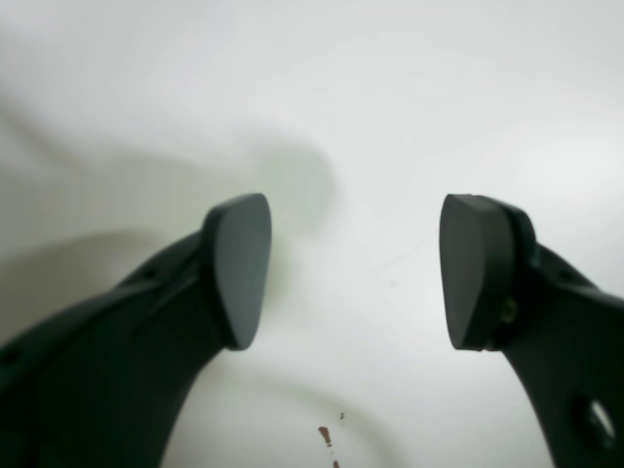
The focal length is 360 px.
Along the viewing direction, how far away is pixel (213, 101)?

~6.6 inches

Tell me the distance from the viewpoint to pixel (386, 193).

~6.6 inches

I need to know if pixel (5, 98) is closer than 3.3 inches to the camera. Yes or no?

no

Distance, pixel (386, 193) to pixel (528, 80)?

~3.6 inches

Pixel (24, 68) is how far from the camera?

~6.5 inches

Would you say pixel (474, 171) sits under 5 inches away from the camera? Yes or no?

no

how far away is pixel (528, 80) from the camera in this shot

~6.6 inches

